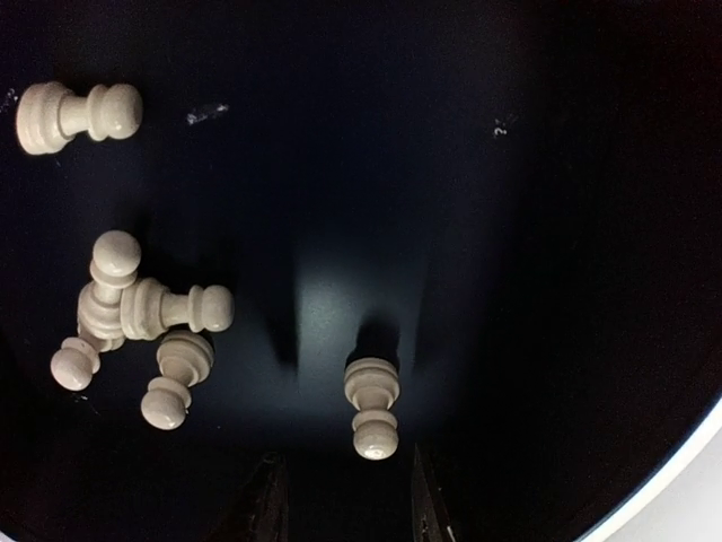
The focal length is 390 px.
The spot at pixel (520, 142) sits 3 in from the camera.
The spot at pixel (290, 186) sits 3 in from the camera.
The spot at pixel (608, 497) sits 2 in from the camera.
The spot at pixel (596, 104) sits 3 in from the camera.
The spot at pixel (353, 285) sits 4 in from the camera.
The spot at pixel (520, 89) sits 3 in from the camera.
